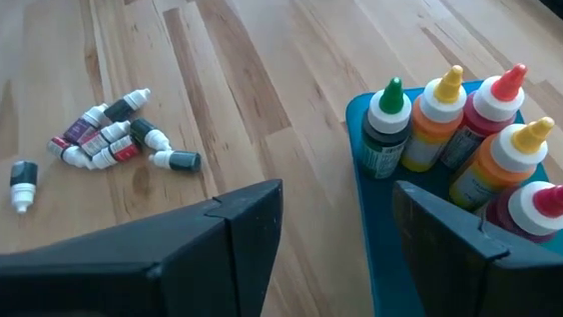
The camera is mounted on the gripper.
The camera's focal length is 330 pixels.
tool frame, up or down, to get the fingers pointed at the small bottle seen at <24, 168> Down.
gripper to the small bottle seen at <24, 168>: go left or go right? Left!
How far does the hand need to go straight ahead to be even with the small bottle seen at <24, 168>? 18.4 cm.
